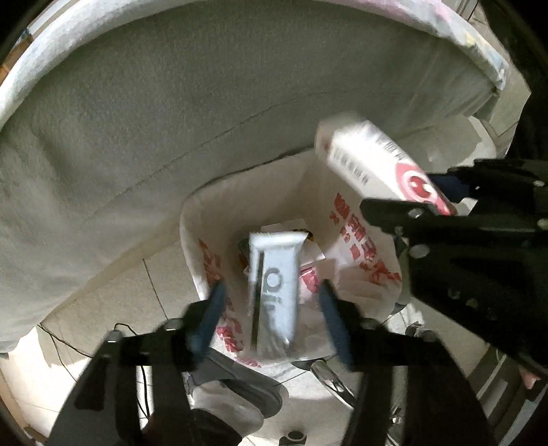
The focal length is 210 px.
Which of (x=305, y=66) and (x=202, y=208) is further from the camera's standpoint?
(x=202, y=208)

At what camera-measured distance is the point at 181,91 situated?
0.072 meters

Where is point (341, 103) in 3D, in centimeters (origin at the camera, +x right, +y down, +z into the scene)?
(6.0, -10.9, 14.9)

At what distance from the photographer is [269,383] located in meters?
0.369

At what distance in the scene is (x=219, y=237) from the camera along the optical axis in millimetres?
323

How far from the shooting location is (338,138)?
11.4cm

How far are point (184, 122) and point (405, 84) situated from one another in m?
0.191

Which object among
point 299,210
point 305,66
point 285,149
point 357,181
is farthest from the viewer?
point 299,210

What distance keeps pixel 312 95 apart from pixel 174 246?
42.8cm

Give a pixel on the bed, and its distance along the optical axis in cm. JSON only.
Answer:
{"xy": [171, 120], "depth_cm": 8.7}

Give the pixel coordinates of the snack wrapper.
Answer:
[274,291]

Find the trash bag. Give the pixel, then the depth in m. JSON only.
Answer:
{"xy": [363, 254], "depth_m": 0.281}

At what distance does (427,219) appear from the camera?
0.222ft

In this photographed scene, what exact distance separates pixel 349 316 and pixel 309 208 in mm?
311

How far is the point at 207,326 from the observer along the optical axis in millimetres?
86

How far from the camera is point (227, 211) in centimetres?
29.3

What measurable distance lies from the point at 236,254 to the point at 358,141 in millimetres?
324

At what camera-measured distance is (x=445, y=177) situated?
0.088 meters

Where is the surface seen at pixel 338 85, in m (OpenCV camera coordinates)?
(0.048, -0.104, 0.119)

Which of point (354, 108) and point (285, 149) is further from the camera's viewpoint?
point (285, 149)
